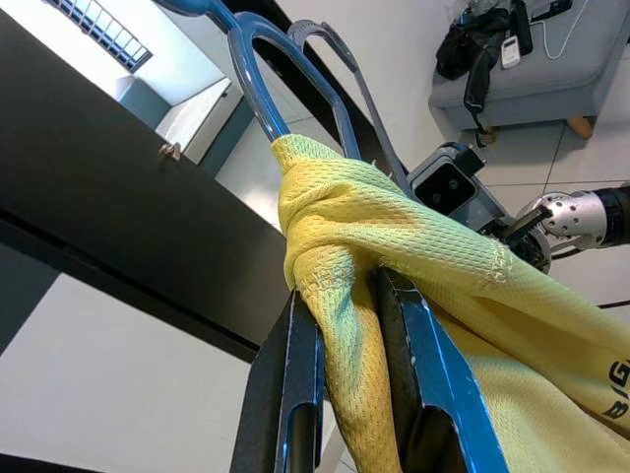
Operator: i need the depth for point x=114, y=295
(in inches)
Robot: Around 34.7 inches.
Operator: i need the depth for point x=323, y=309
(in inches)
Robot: Around 3.1 inches.
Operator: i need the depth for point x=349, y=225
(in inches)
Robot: Around 3.5 inches.
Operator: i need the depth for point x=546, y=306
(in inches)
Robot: Around 4.3 inches.
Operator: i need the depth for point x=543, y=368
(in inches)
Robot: Around 4.7 inches.
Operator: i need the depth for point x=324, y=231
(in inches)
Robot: Around 3.5 inches.
